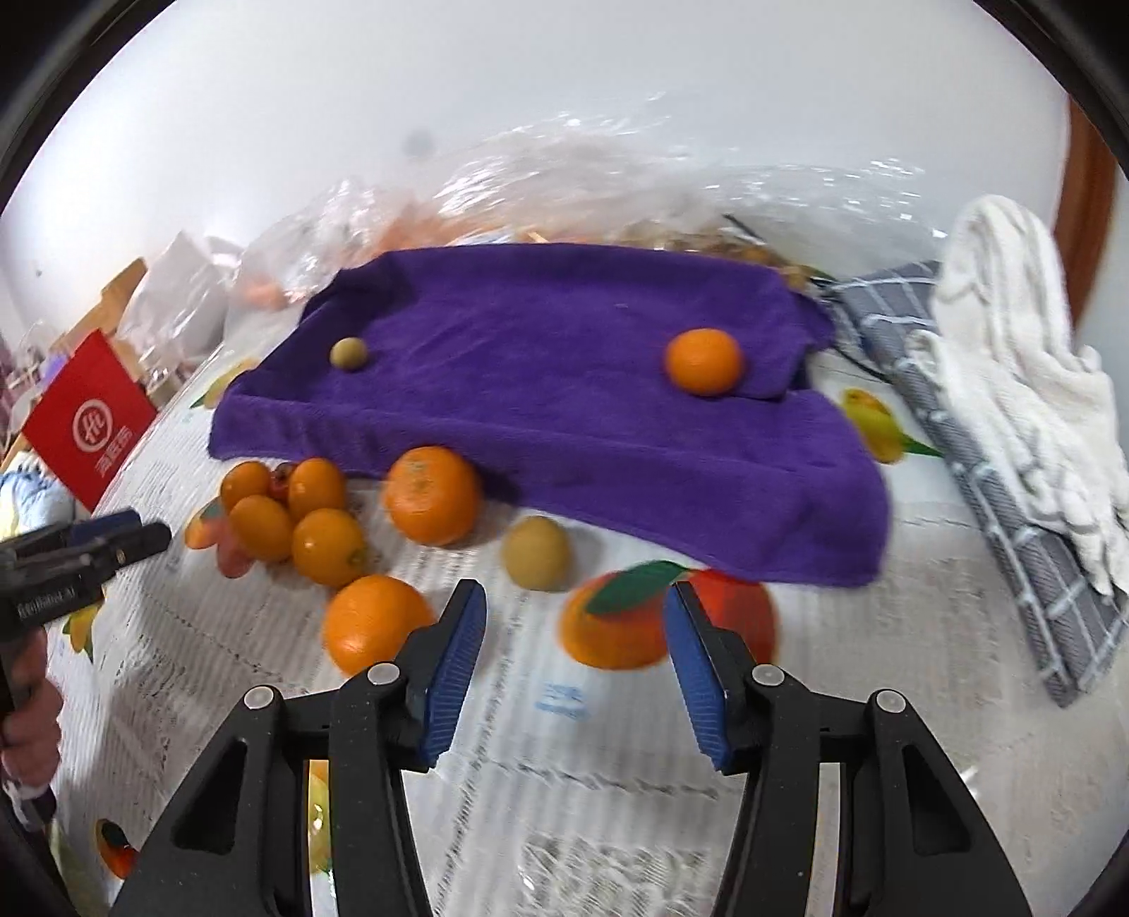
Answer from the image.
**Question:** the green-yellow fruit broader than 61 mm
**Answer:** no

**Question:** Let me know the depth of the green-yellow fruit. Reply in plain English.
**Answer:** 154 mm from the camera.

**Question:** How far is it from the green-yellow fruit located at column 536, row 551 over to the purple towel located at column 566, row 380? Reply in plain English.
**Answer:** Best guess: 117 mm.

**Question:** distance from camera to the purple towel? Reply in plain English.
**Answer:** About 238 mm from the camera.

